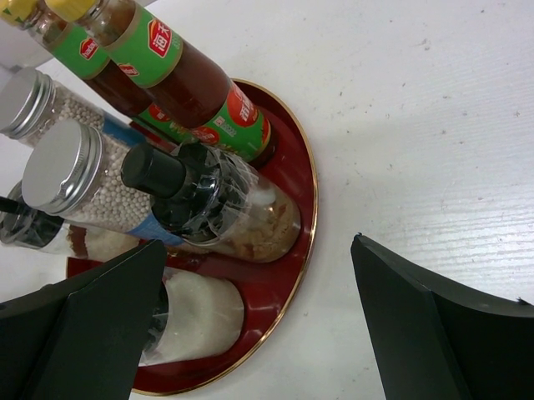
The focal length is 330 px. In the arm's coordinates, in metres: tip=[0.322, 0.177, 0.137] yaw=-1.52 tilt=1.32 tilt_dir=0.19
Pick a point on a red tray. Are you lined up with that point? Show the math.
Red tray: at (268, 287)
Spot straight below the gripper: (339, 283)
Offset right in the picture ≈ -0.057 m
Offset up in the picture ≈ 0.002 m
Picture right, in the arm's axes = (cos(yaw), sin(yaw)) = (cos(-1.52), sin(-1.52)) = (0.051, -0.999)
Picture up, in the arm's axes = (-sin(yaw), cos(yaw)) = (0.999, 0.051)
Move = offset right × picture right + offset up × picture up = -0.057 × (0.051, -0.999) + 0.002 × (0.999, 0.051) = (-0.001, 0.057) m
Goal = tip + move = (0.322, 0.177) + (-0.001, 0.057) = (0.321, 0.234) m
Length of the move = √((-0.001)² + 0.057²) = 0.057 m
Lined up (within 0.02 m)? 0.057 ≥ 0.02, so no
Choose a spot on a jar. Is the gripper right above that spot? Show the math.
Jar: at (198, 310)
Spot straight below the gripper: (339, 283)
Offset right in the picture ≈ -0.081 m
Offset up in the picture ≈ -0.020 m
Picture right, in the arm's axes = (cos(yaw), sin(yaw)) = (cos(-1.52), sin(-1.52)) = (0.051, -0.999)
Picture up, in the arm's axes = (-sin(yaw), cos(yaw)) = (0.999, 0.051)
Move = offset right × picture right + offset up × picture up = -0.081 × (0.051, -0.999) + (-0.020) × (0.999, 0.051) = (-0.024, 0.080) m
Goal = tip + move = (0.322, 0.177) + (-0.024, 0.080) = (0.298, 0.257) m
Length of the move = √((-0.024)² + 0.080²) = 0.084 m
Lined up (within 0.02 m)? 0.084 ≥ 0.02, so no
